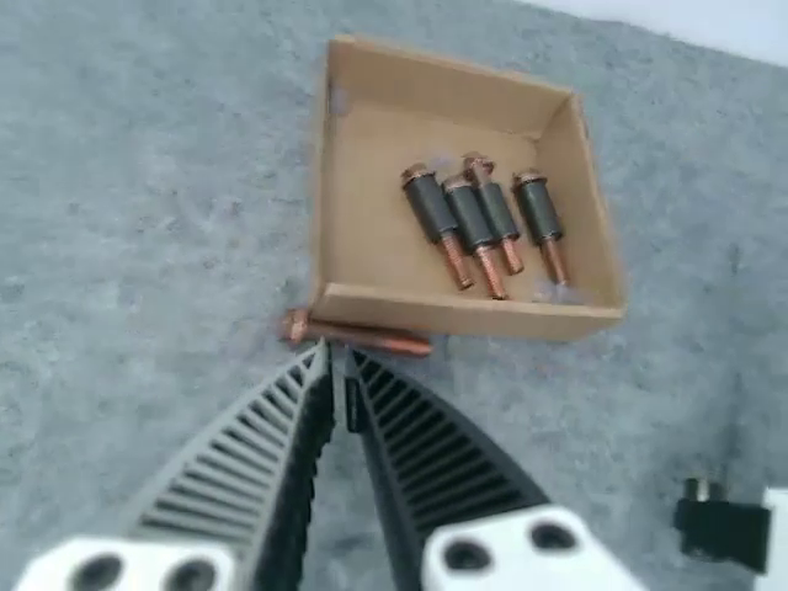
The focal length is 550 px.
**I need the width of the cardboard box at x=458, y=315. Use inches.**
6.5 in

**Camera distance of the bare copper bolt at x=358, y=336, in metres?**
0.264 m

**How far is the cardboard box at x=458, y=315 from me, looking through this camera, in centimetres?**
26.3 cm

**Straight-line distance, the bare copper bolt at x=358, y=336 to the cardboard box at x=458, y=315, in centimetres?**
4.8 cm

